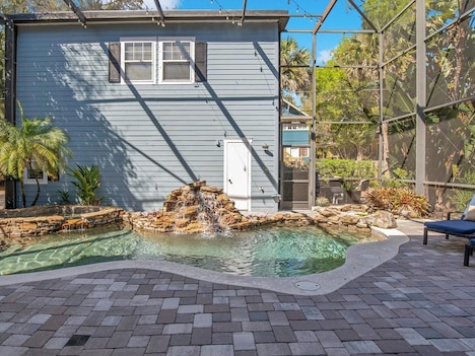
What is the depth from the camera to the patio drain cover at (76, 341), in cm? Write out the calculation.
Edges: (65, 345), (90, 336)
Actual span across the line of sight ≈ 21.8 cm
Span in the image = √((90 - 65)² + (345 - 336)²) = 27 px
Focal length ≈ 310 px
Depth = focal length · actual span / span in the image = 310 · 21.8 / 27 = 250.3 cm
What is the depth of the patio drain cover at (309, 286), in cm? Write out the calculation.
Edges: (295, 286), (320, 286)
Actual span across the line of sight ≈ 27.6 cm
Span in the image = 320 - 295 = 25 px
Depth = focal length · actual span / span in the image = 310 · 27.6 / 25 = 342.2 cm
